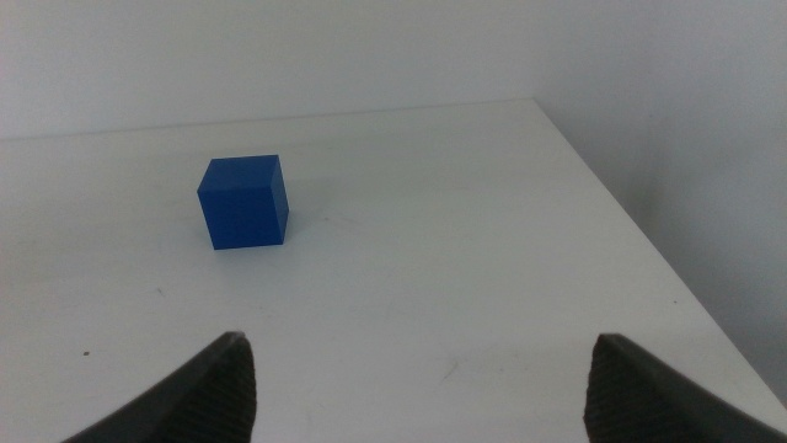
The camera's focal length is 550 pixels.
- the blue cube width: 6.4 centimetres
